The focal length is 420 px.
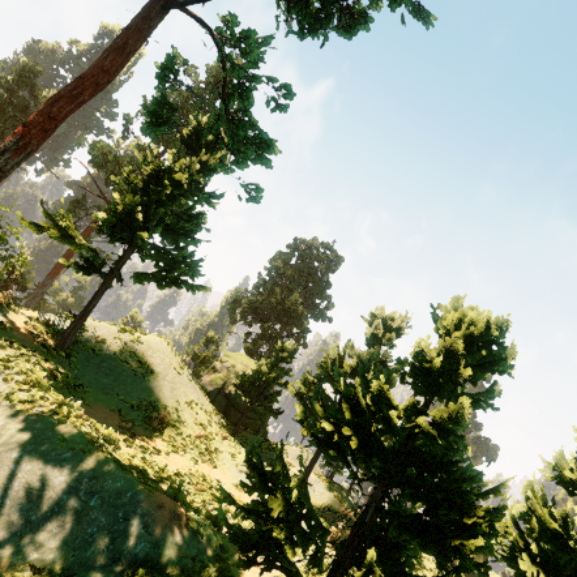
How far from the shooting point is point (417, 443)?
18.4ft

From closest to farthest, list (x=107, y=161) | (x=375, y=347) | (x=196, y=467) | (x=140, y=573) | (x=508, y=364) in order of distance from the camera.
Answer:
(x=508, y=364) → (x=140, y=573) → (x=196, y=467) → (x=375, y=347) → (x=107, y=161)

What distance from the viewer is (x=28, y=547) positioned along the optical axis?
28.8ft

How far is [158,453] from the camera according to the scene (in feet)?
49.5

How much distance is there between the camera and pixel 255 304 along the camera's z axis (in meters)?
44.6

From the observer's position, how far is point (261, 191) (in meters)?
14.7

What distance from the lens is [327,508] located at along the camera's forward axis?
73.2 ft

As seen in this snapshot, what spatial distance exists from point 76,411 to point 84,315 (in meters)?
6.27

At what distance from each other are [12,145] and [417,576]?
39.1 ft

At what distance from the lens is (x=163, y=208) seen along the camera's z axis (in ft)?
56.9

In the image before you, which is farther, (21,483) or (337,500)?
(337,500)

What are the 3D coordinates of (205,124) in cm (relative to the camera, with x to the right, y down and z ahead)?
(-353, -711, 1870)

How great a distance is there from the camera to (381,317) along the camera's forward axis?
21972 millimetres

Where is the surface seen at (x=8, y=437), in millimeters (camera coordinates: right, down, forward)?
(-6536, 3537, 10301)

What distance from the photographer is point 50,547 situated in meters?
8.88

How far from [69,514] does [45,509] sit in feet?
1.67

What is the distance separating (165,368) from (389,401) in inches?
677

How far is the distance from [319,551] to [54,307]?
7800 cm

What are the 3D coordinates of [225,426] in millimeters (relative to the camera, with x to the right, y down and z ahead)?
(-3546, 7948, 24179)

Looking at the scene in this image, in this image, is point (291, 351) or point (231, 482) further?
point (291, 351)

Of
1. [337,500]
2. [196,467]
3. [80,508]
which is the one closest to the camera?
[80,508]

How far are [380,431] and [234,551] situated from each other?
7.82m

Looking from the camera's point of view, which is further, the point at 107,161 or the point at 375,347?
the point at 107,161
